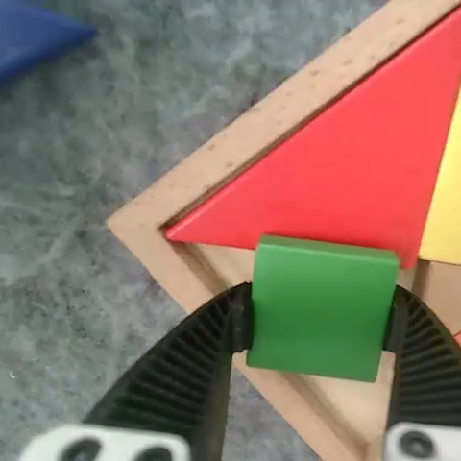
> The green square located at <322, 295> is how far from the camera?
It's 11.4 centimeters away.
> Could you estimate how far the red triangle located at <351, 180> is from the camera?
12.6 centimeters or so.
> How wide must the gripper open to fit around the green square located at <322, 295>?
That'd be about 3.6 centimeters.
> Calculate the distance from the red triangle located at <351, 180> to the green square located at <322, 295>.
The distance is about 3.5 centimeters.
